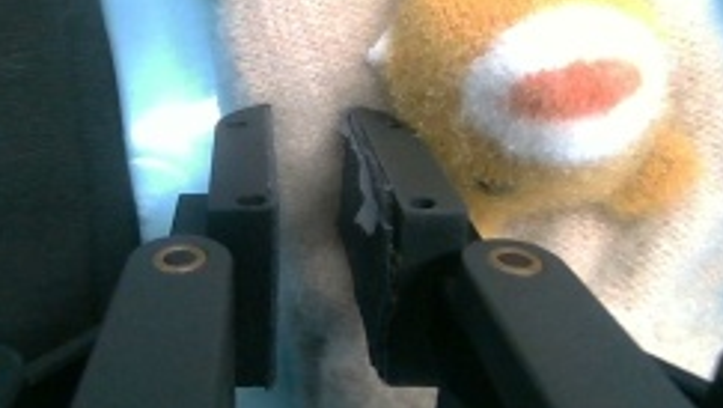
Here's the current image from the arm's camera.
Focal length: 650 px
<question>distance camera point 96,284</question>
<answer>4.0 inches or so.</answer>
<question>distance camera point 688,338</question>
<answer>4.1 inches or so.</answer>
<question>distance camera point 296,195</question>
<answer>4.1 inches or so.</answer>
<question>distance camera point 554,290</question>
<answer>2.9 inches or so.</answer>
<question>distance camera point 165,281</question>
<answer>2.7 inches or so.</answer>
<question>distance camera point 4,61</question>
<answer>3.7 inches or so.</answer>
